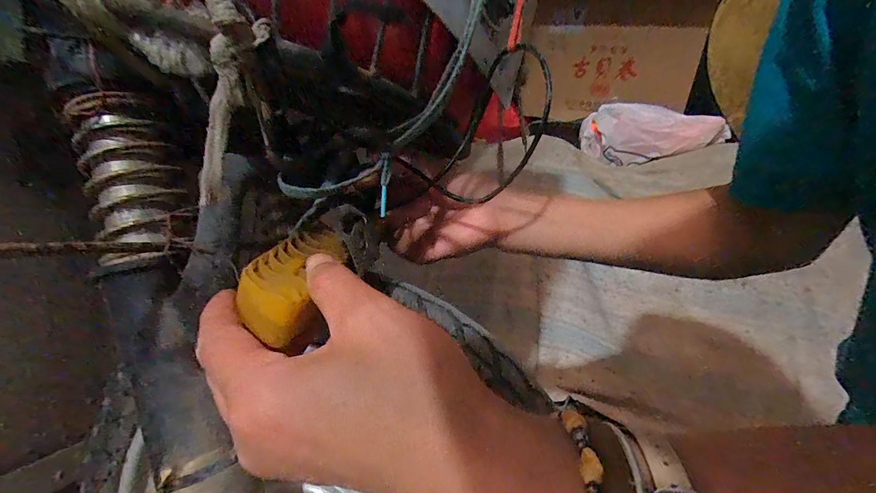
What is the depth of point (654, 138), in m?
0.923
